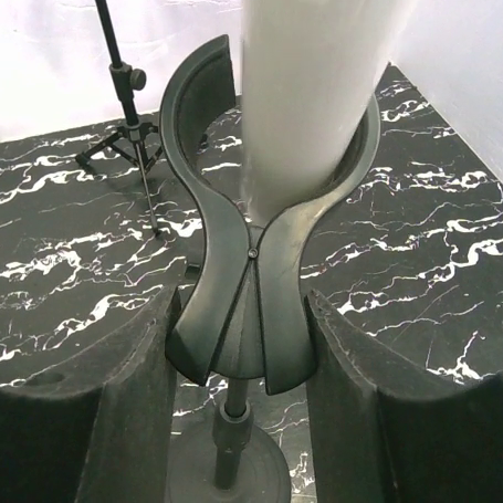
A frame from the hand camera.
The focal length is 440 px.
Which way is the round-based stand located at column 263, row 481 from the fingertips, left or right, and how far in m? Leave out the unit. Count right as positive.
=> +0.015
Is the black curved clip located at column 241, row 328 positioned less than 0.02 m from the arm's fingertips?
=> no
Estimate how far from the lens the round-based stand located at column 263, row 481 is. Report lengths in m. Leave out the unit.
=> 0.363
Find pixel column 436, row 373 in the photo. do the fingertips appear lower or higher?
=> higher
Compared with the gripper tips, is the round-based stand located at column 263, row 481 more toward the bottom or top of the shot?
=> bottom
